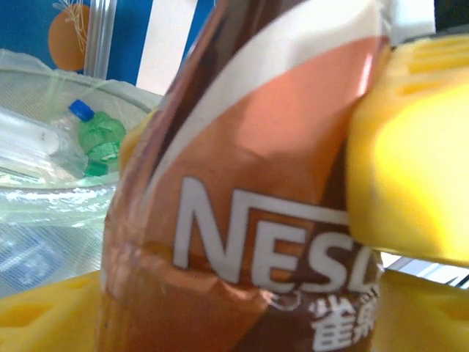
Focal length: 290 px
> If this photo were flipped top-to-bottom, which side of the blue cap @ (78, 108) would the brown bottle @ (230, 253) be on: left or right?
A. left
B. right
B
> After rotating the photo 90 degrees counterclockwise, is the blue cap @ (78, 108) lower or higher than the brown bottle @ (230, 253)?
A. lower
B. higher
A
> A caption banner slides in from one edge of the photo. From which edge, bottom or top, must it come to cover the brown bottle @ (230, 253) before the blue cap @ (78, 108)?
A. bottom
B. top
A
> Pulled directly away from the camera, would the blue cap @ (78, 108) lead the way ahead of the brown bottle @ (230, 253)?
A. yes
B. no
A
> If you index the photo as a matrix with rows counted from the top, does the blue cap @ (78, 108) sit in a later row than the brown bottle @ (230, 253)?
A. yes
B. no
B
